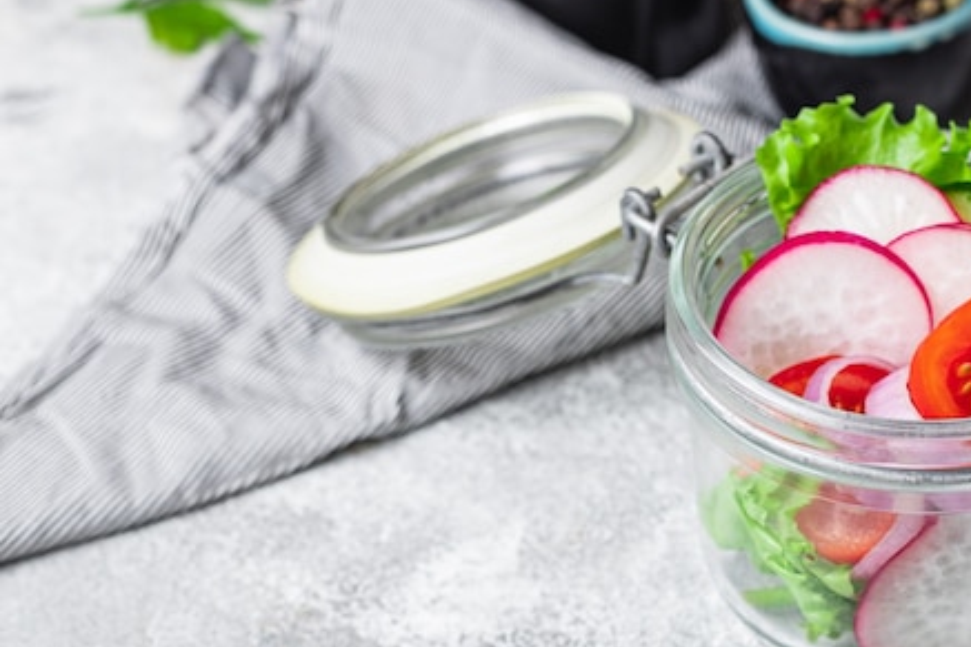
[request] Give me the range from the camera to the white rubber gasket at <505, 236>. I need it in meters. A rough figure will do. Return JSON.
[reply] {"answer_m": 0.50}
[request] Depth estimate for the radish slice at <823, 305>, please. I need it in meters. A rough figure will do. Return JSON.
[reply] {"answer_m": 0.45}
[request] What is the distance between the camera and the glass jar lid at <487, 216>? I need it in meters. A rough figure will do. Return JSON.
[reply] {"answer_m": 0.51}
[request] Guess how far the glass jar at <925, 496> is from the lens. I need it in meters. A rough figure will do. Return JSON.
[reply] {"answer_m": 0.43}
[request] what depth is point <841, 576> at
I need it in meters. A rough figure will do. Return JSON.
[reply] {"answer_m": 0.45}
